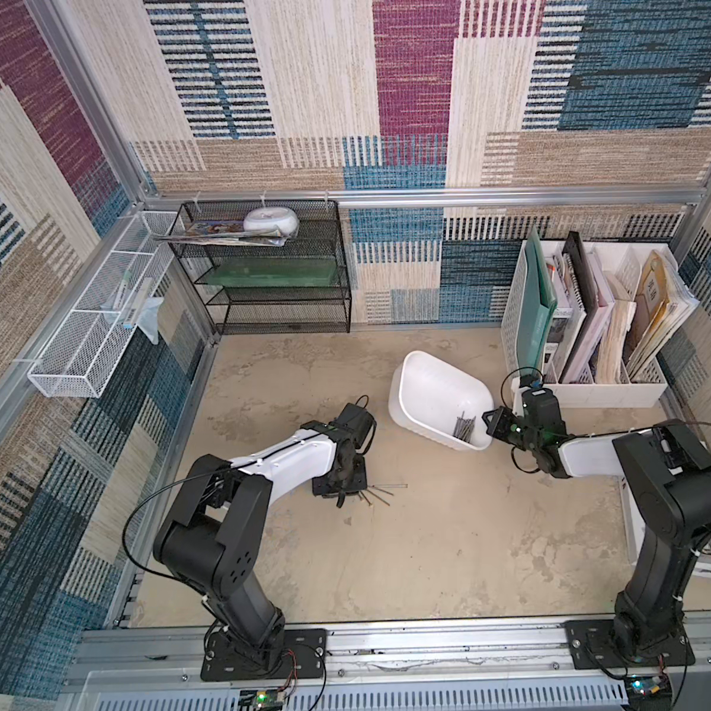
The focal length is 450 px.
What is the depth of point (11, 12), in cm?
65.7
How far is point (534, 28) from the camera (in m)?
0.74
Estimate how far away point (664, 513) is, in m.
0.51
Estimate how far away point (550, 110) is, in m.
0.84
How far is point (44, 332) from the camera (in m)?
0.69
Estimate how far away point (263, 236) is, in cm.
81.2
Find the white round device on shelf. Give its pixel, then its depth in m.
(280, 220), 0.904 m
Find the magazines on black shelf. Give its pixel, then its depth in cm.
(272, 228), 80.7 cm
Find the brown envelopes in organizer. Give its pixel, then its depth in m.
(665, 303), 0.907 m
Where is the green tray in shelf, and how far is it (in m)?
(275, 273), 0.970 m
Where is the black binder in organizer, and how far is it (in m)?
(573, 250), 0.943 m
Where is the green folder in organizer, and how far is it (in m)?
(537, 300), 0.840 m
